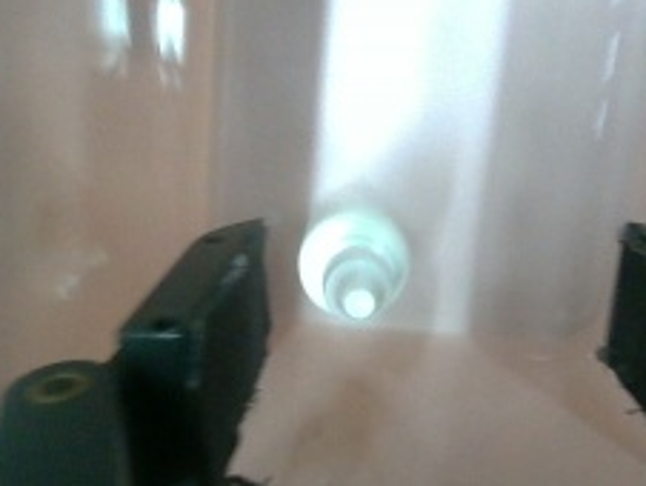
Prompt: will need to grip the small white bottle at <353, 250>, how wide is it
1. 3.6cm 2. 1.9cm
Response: 1.

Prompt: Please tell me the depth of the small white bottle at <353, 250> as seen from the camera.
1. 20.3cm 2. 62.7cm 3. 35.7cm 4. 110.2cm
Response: 1.

